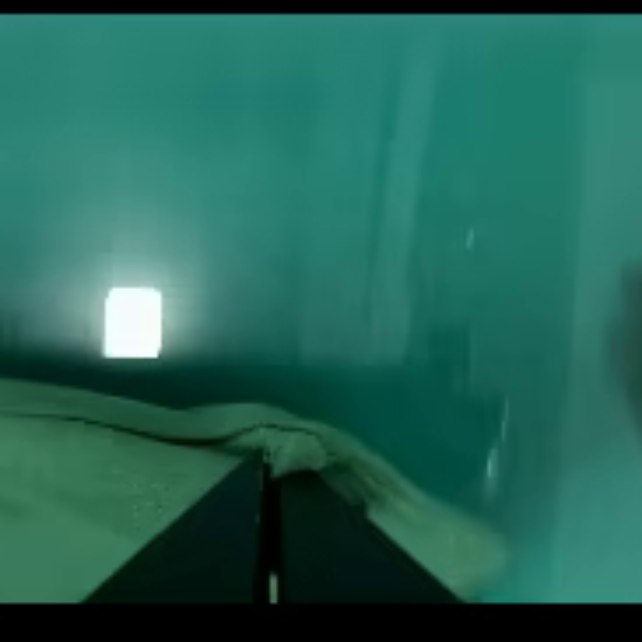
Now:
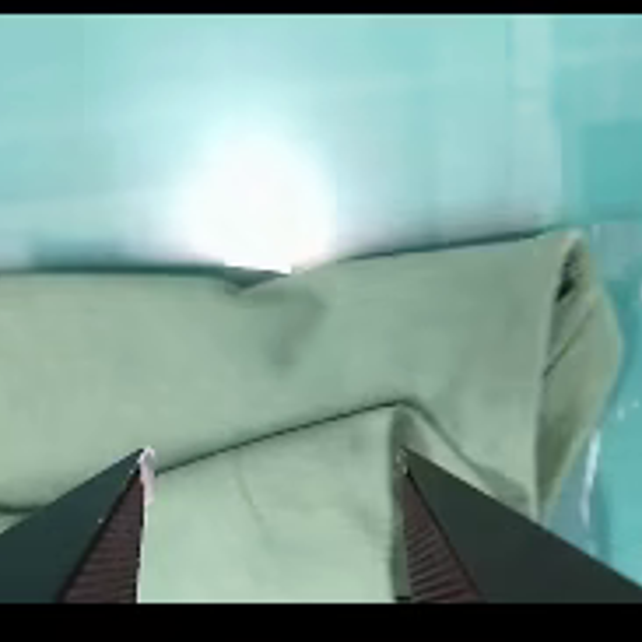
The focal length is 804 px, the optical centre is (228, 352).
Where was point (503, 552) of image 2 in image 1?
on the gripper
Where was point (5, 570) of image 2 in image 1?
on the gripper
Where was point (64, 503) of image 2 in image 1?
on the gripper
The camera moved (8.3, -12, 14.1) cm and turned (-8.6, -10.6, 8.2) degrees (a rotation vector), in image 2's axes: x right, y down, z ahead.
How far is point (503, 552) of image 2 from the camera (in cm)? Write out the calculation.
In image 1: it moves with the camera, so can't triangulate
Estimated depth ≈ 11.5 cm
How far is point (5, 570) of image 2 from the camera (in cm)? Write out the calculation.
In image 1: it moves with the camera, so can't triangulate
Estimated depth ≈ 11.2 cm
